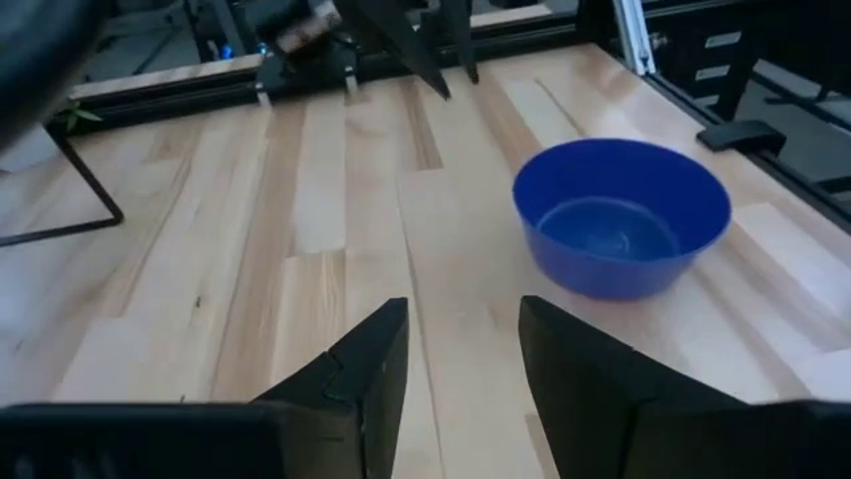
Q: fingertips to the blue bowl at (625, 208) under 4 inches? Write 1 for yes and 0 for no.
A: 0
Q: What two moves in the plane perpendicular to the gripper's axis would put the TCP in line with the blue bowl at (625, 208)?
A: right by 4.9 inches and down by 0.9 inches
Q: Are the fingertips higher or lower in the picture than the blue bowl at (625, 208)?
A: lower
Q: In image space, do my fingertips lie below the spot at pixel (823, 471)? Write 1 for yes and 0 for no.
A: 0
